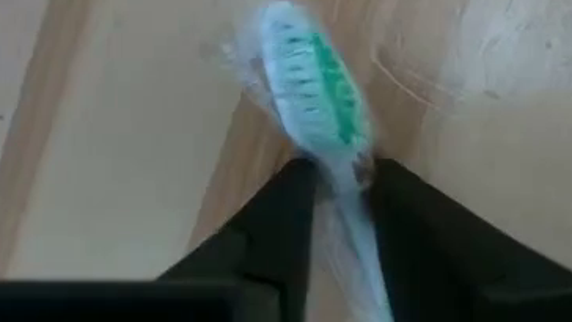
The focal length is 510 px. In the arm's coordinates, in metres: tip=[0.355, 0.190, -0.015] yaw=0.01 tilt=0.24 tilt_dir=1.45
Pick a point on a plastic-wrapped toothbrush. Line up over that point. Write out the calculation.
Plastic-wrapped toothbrush: at (318, 90)
Going straight down, the gripper lands at: (342, 177)
Offset right in the image ≈ -0.007 m
Offset up in the image ≈ 0.021 m
Image right, in the arm's axes = (cos(yaw), sin(yaw)) = (cos(0.01), sin(0.01)) = (1.000, 0.010)
Image up, in the arm's axes = (-sin(yaw), cos(yaw)) = (-0.010, 1.000)
Move = offset right × image right + offset up × image up = -0.007 × (1.000, 0.010) + 0.021 × (-0.010, 1.000) = (-0.007, 0.021) m
Target = tip + move = (0.355, 0.190) + (-0.007, 0.021) = (0.348, 0.211) m
Length of the move = √((-0.007)² + 0.021²) = 0.022 m
Lined up already (within 0.02 m)? 0.022 ≥ 0.02, so no
